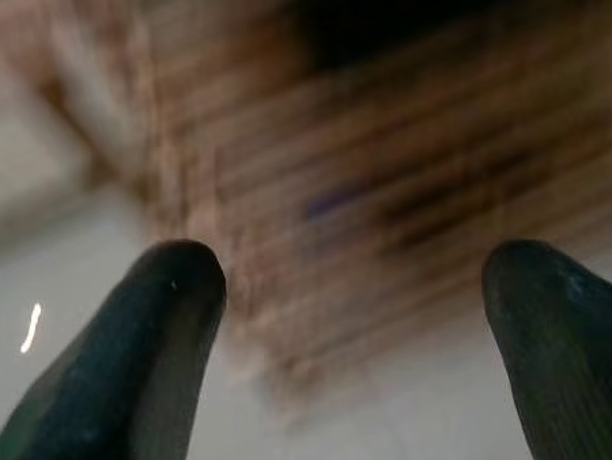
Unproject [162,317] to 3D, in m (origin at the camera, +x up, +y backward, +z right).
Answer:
(-0.011, -0.073, -0.019)

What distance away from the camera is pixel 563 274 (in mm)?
79

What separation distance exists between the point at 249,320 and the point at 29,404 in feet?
1.727

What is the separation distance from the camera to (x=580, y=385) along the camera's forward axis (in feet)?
0.224

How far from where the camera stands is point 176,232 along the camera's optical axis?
0.388 m

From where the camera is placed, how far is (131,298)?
74 mm

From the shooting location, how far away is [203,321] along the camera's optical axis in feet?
0.286

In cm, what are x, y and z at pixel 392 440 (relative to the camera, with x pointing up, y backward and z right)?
(-28.8, -76.4, 11.9)

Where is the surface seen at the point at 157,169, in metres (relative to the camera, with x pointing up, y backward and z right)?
(0.039, -0.354, -0.095)

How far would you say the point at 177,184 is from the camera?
38.0cm

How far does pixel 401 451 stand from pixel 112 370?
0.762 m

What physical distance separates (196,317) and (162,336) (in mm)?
14

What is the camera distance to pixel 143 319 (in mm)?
71

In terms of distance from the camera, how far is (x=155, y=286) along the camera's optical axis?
78 mm

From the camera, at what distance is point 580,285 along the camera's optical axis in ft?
0.250
